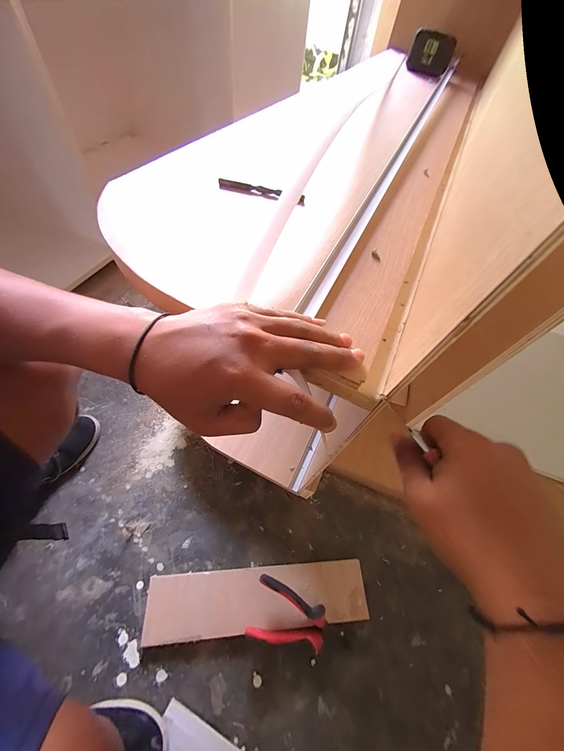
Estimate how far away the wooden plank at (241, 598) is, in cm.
50.6
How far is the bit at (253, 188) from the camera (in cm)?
33.8
